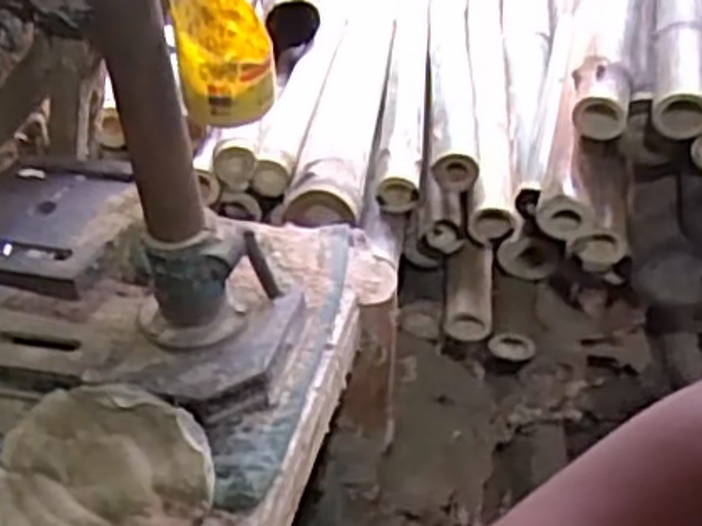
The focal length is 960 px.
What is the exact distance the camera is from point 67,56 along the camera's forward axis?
2.871 ft

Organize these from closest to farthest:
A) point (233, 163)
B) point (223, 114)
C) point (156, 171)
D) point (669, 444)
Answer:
point (669, 444) < point (156, 171) < point (223, 114) < point (233, 163)

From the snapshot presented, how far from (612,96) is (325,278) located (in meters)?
0.305

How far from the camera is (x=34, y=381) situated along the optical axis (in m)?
0.756

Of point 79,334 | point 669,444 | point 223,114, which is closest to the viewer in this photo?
point 669,444

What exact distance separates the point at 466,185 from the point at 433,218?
0.049 metres

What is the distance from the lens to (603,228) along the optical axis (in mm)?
910

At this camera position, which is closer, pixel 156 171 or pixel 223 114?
pixel 156 171

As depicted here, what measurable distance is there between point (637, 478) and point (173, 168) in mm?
388

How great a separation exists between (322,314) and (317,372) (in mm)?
68

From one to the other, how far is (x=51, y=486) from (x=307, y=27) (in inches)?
30.48

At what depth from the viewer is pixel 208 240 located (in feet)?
2.354

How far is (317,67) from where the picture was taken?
4.227 feet

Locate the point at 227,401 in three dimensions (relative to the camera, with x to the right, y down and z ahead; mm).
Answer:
(-93, 102, 719)

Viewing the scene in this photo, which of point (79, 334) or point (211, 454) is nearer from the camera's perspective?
point (211, 454)

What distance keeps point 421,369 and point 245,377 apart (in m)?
0.478

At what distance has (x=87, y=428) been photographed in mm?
722

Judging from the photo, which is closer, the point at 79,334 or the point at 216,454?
the point at 216,454

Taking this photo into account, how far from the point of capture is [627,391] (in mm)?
1276

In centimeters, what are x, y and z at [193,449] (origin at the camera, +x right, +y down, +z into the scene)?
(-11.4, 13.4, 69.8)

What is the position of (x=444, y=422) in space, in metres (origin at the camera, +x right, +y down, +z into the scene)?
(0.107, 0.188, 1.189)

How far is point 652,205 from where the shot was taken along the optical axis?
42.15 inches

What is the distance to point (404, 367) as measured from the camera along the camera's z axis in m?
1.169
